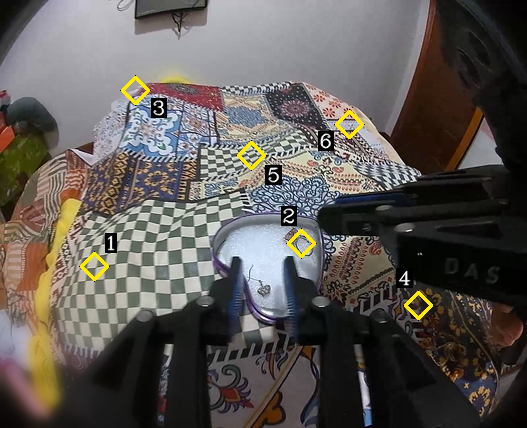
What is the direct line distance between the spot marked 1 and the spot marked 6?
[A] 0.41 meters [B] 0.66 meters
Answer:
[B]
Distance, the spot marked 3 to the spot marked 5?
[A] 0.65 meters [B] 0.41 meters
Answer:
[B]
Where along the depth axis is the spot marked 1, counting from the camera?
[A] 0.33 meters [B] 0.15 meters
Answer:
[B]
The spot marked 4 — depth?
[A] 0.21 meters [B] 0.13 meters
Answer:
[B]
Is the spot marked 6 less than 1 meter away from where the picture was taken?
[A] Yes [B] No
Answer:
[A]
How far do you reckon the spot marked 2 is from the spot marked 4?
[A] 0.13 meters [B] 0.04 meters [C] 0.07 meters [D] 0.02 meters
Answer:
[A]
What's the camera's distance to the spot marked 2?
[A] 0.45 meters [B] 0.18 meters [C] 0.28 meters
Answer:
[B]
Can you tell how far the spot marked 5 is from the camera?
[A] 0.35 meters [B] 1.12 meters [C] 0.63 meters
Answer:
[A]
